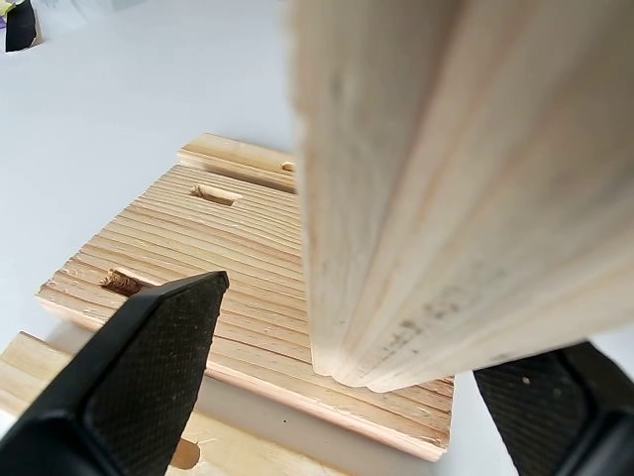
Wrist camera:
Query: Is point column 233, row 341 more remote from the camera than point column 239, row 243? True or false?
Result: False
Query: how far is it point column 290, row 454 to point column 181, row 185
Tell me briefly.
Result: They're about 7.9 inches apart.
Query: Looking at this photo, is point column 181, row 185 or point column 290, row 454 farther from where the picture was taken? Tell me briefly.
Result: Point column 181, row 185 is the farther one.
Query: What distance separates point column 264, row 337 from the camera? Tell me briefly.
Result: Approximately 6.1 inches.
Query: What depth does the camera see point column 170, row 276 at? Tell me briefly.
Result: That's 6.9 inches.
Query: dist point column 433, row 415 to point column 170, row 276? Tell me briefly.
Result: Around 6.1 inches, point to point.
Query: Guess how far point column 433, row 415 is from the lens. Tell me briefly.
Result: About 5.1 inches.
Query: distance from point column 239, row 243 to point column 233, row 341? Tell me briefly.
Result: About 2.8 inches, straight-line.
